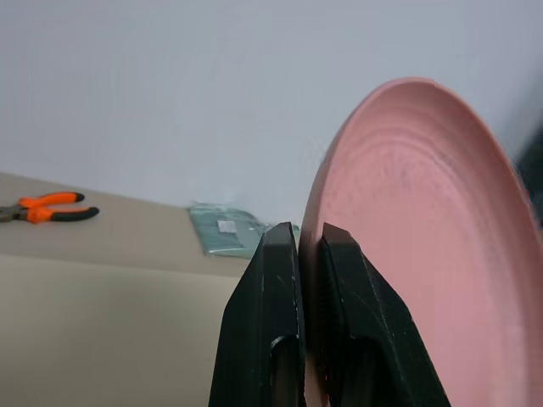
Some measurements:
[request] Estimate depth: point (327,321).
[reply] Relative to the camera, point (327,321) sits at a depth of 7.0 cm.
[request] is the camera less than 6.8 cm away from point (369,131)
[reply] no
[request] How long would a straight line from point (327,321) to point (299,264) be?
[reply] The vector from point (327,321) to point (299,264) has a length of 1.8 cm.
[request] Camera-to-point (88,221) range?
[reply] As far as I can tell, point (88,221) is 45.4 cm from the camera.
[request] What's the difference between how far point (92,209) is and how far point (283,235) is from the camera?
[reply] The front-to-back separation from point (283,235) back to point (92,209) is 38.5 cm.
[request] Find the depth of point (396,134).
[reply] Point (396,134) appears at a camera distance of 16.0 cm.
[request] What's the distance to point (299,264) from the camera position?
[reply] From the lens, point (299,264) is about 8.4 cm away.
